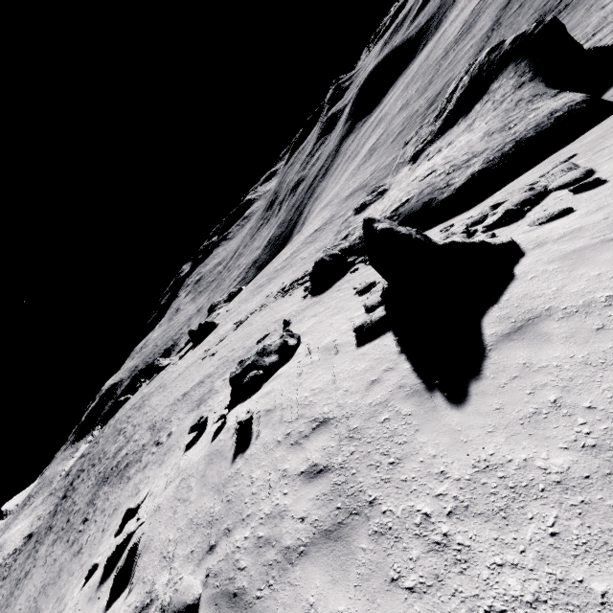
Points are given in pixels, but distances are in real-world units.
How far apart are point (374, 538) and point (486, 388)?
2647mm

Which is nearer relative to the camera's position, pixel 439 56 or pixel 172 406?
pixel 172 406

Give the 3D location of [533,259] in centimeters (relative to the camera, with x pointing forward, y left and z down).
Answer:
(704, -521, -109)

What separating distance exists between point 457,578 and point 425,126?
4120 cm

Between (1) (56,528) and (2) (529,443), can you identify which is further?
(1) (56,528)

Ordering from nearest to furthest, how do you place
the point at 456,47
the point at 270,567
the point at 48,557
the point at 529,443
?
the point at 529,443 < the point at 270,567 < the point at 48,557 < the point at 456,47

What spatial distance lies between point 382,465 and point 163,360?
61.8 m

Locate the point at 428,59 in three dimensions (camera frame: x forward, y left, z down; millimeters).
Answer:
(76250, -30381, -61357)

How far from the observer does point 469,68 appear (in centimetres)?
3108

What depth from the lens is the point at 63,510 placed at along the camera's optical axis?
32.3m

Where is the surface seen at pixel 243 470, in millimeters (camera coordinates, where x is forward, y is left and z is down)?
(6555, 1342, 3513)

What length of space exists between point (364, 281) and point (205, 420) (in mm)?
9703

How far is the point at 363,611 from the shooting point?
129 inches

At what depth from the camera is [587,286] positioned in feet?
16.9

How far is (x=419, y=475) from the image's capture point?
4.16 m

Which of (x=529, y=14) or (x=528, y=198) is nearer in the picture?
(x=528, y=198)

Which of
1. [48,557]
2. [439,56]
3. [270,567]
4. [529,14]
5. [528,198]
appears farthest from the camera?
[439,56]

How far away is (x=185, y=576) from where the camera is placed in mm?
5031

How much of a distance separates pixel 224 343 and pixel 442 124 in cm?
3090

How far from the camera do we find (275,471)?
5.92m

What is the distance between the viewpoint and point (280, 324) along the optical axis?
1988 centimetres

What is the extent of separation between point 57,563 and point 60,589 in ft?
21.2

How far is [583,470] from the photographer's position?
317 cm
